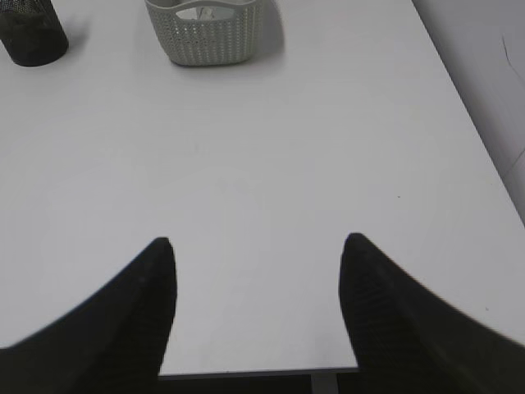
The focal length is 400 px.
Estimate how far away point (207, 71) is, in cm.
52.7
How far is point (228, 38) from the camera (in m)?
0.499
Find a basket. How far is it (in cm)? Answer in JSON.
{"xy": [209, 31], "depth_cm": 48.8}
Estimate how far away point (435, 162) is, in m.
0.428
